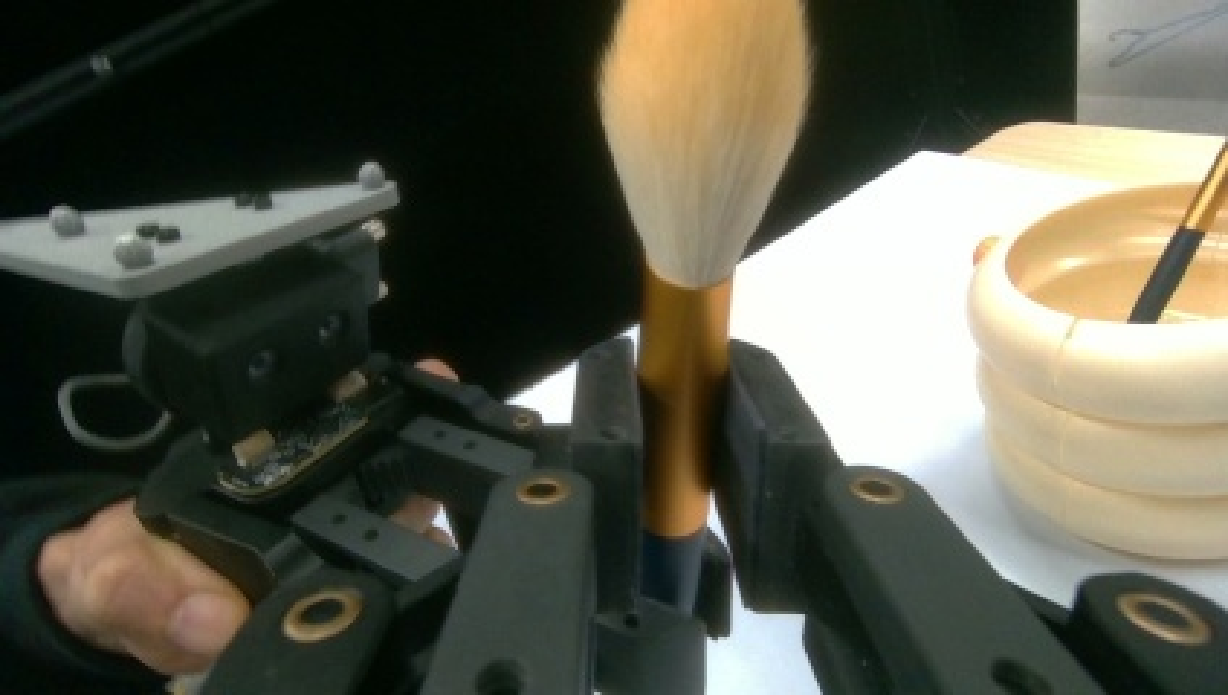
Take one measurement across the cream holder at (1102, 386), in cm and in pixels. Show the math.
True span ≈ 12.2 cm
Edge pixels: (1097, 198), (1097, 540)
Apparent span = 540 − 198 = 342 px
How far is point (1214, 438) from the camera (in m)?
0.175
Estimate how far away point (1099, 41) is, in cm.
201.3
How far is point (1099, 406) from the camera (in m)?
0.184
